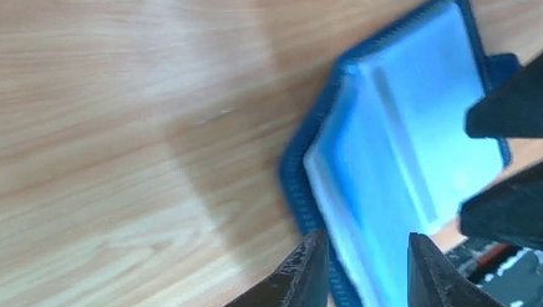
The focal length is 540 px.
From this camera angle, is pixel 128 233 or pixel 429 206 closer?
pixel 128 233

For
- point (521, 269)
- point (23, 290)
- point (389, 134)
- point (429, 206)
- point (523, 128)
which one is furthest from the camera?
point (521, 269)

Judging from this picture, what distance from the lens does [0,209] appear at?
0.593 ft

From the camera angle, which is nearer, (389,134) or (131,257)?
(131,257)

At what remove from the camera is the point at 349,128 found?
21.3 centimetres

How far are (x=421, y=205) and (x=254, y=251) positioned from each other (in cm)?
8.3

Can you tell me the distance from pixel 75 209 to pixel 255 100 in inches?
2.88

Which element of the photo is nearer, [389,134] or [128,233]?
[128,233]

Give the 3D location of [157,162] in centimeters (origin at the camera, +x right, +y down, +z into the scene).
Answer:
(-3.9, 0.3, 20.0)

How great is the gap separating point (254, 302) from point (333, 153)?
0.375 ft

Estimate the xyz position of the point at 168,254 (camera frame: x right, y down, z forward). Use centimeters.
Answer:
(-3.7, 3.8, 20.8)

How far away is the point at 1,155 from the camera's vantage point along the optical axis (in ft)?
0.584

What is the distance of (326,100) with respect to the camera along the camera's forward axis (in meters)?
0.217

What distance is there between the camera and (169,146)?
0.657 ft

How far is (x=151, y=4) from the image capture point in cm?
18.8

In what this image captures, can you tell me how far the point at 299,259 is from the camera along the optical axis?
0.389 feet

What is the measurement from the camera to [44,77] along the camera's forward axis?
179 millimetres

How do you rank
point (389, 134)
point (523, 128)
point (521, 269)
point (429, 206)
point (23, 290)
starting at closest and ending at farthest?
1. point (23, 290)
2. point (523, 128)
3. point (389, 134)
4. point (429, 206)
5. point (521, 269)

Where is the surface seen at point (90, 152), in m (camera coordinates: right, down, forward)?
(-0.058, 0.000, 0.189)

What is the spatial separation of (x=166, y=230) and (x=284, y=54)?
8.0 cm

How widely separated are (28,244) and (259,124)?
0.287 ft

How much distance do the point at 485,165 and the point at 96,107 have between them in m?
0.186

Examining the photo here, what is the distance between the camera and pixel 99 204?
0.634ft
